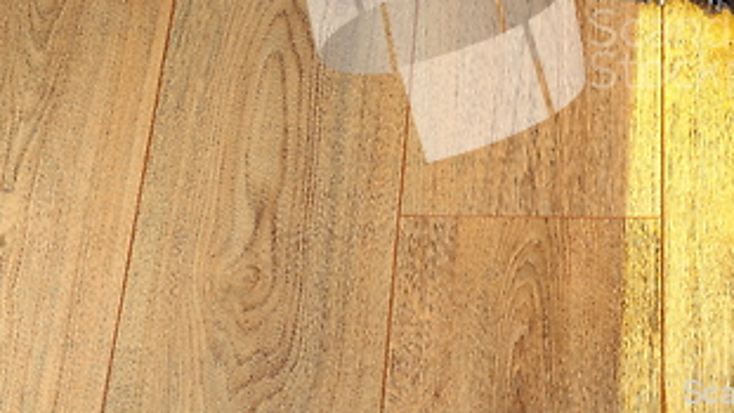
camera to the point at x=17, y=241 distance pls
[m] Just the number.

1.50

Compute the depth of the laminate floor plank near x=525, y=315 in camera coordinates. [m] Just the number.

1.46

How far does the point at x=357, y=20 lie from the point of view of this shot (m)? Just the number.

1.59

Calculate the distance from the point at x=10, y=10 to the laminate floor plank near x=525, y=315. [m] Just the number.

0.49

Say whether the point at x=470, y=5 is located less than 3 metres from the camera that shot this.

yes

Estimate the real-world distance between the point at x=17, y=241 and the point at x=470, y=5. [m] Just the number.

0.39

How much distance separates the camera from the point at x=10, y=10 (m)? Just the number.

1.60

